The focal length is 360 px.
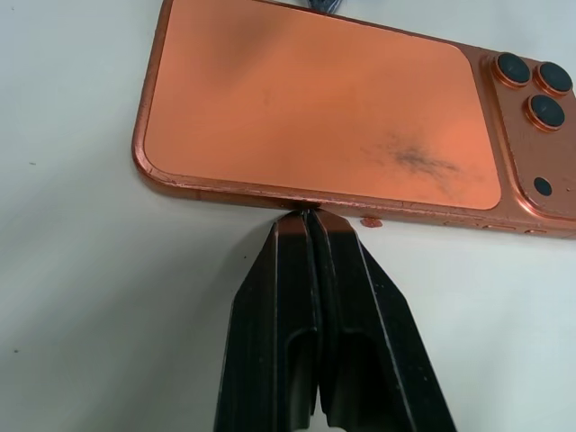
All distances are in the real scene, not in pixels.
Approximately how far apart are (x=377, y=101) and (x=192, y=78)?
5.6 cm

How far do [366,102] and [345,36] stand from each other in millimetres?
25

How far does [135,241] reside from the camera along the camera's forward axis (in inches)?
3.76

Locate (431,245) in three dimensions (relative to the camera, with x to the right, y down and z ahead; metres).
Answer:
(0.046, 0.010, 0.111)

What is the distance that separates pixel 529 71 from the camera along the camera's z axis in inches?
5.07

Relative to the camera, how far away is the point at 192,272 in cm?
9.5

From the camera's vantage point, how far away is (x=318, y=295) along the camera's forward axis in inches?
2.50

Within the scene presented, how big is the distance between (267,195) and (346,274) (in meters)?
0.036

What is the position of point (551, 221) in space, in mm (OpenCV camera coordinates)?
(86, 2, 114)

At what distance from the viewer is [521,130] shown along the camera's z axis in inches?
4.71

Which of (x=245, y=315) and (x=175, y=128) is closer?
(x=245, y=315)

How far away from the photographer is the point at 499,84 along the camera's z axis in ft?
0.411

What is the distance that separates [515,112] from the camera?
0.122 meters

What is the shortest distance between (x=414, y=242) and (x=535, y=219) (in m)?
0.040

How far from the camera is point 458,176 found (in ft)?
0.358

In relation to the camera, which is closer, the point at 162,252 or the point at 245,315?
the point at 245,315

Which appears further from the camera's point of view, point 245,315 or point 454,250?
point 454,250

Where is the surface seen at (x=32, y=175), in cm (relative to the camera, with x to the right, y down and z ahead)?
(-6.9, -1.1, 9.7)

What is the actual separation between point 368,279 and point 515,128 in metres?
0.092

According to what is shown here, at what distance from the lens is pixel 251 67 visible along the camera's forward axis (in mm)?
104

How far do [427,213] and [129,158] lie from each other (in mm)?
88
